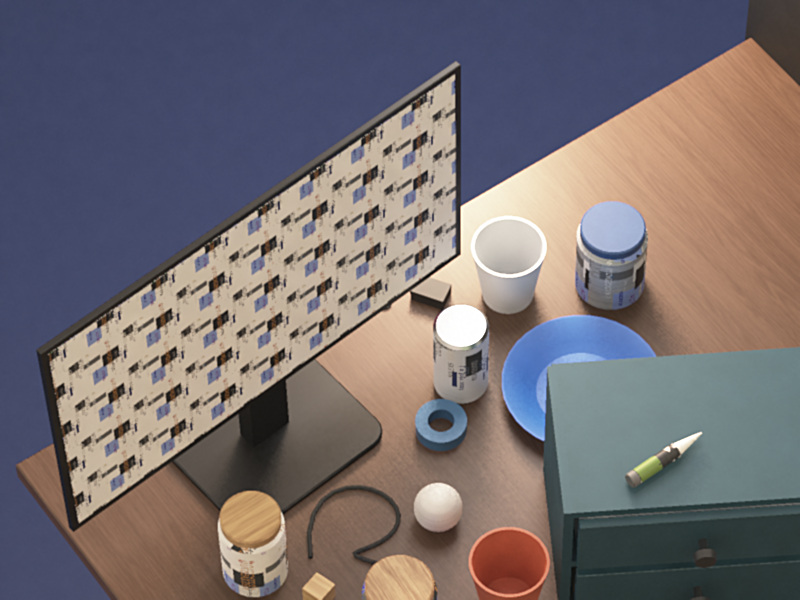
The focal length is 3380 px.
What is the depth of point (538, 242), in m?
4.086
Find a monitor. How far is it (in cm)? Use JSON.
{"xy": [260, 323], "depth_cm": 380.3}
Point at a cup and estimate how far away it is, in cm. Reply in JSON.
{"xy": [509, 565], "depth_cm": 389.5}
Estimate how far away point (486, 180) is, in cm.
532.4
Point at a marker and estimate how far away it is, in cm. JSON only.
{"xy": [658, 461], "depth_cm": 372.1}
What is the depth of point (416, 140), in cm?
377.7
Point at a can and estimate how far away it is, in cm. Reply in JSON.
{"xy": [460, 353], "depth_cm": 396.0}
